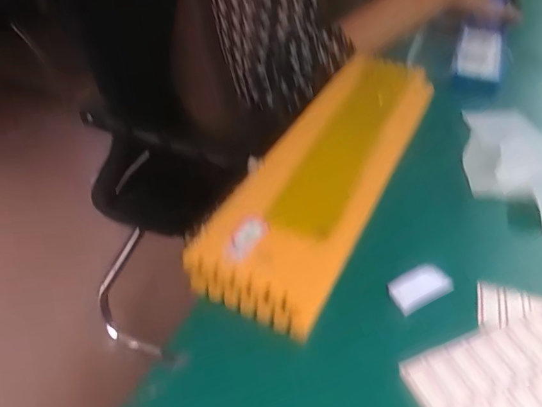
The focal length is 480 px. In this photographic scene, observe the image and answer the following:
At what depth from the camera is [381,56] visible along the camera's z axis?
0.544 meters

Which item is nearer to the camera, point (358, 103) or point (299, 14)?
point (358, 103)

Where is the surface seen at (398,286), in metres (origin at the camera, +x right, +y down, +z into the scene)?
(0.084, 0.055, 0.314)

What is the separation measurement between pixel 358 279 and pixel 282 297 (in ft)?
0.253

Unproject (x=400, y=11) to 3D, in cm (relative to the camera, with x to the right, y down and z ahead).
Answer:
(14.5, -21.5, 53.5)

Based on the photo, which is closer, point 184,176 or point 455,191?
point 455,191

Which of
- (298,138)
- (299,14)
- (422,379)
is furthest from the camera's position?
(299,14)

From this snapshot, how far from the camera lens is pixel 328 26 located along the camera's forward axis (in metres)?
0.543

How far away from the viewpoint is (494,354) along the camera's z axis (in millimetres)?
280

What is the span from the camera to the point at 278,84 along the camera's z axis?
562 mm

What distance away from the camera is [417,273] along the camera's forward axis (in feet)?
1.039

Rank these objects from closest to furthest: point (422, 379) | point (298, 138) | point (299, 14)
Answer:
point (422, 379) < point (298, 138) < point (299, 14)

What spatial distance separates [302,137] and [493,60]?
1.063 ft

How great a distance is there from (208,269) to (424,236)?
193 mm

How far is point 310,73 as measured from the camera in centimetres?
55.3

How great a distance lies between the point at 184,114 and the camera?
0.924 metres

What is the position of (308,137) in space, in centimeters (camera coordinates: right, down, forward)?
(3.1, -5.5, 39.6)

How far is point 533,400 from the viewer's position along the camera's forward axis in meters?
0.260

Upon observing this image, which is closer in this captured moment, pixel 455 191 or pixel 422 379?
pixel 422 379

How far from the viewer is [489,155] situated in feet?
1.347

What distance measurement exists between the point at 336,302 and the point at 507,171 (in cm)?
20.2

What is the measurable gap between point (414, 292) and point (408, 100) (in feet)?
0.724

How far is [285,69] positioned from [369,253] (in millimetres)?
278
